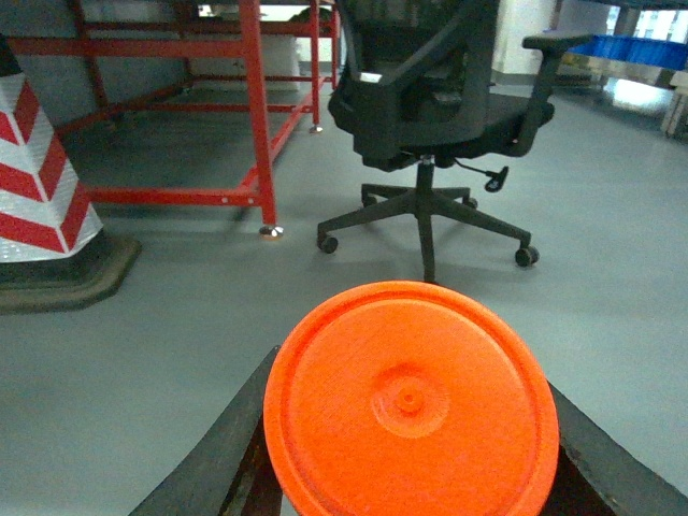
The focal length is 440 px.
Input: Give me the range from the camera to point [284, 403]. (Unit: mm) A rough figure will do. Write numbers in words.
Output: Sixty-six millimetres.
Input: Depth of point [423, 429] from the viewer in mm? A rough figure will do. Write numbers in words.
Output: Sixty-five millimetres.
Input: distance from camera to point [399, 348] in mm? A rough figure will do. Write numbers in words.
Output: Sixty-seven millimetres.
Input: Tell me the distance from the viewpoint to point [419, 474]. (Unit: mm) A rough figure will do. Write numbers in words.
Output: Sixty-two millimetres.
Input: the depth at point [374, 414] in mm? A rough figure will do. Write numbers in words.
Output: Sixty-five millimetres.
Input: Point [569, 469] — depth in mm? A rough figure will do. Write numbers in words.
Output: Sixty-four millimetres.
